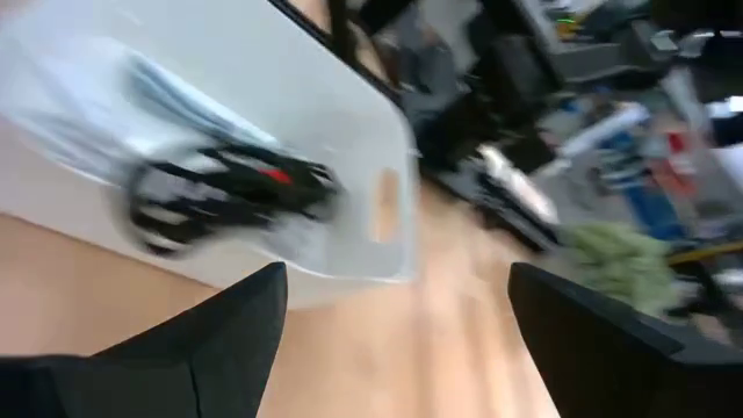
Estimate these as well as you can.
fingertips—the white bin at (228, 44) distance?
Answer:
17.9 cm.
